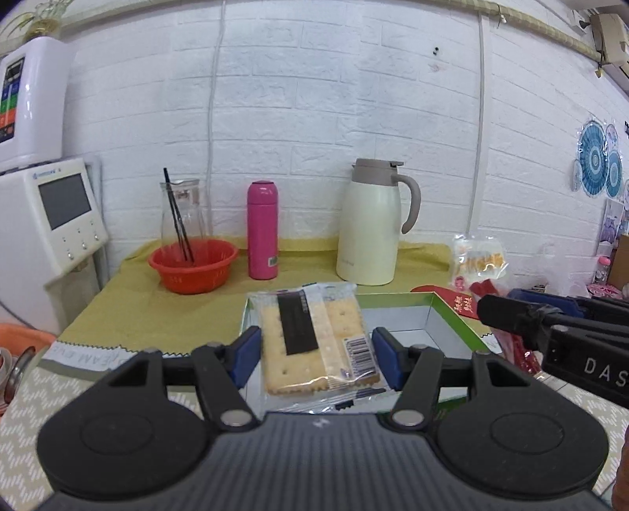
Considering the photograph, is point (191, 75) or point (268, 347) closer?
point (268, 347)

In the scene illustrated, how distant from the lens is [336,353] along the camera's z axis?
0.435 ft

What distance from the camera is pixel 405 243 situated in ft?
2.375

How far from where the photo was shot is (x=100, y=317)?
39.0 centimetres

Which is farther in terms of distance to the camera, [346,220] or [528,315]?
[346,220]

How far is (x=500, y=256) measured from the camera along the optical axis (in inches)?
7.69

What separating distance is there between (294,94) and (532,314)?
24.32 inches

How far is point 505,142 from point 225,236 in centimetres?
79.9

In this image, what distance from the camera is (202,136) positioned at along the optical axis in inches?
22.12

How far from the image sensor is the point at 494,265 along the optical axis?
0.629 ft

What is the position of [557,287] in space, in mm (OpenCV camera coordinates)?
(740, 84, 712)

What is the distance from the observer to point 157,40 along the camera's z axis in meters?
0.448

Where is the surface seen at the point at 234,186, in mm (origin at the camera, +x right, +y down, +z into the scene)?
(-201, -166, 616)

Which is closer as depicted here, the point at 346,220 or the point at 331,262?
the point at 346,220

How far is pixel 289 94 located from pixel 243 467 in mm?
661

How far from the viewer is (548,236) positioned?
0.819 meters

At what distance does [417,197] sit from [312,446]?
539 millimetres

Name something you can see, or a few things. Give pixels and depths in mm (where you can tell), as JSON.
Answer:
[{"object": "cream thermos jug", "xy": [373, 227], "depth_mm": 577}, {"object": "open green box", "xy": [452, 314], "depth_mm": 378}, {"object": "pink bottle", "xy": [262, 230], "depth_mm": 572}, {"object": "red bowl", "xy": [192, 263]}, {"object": "white appliance", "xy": [51, 220]}]
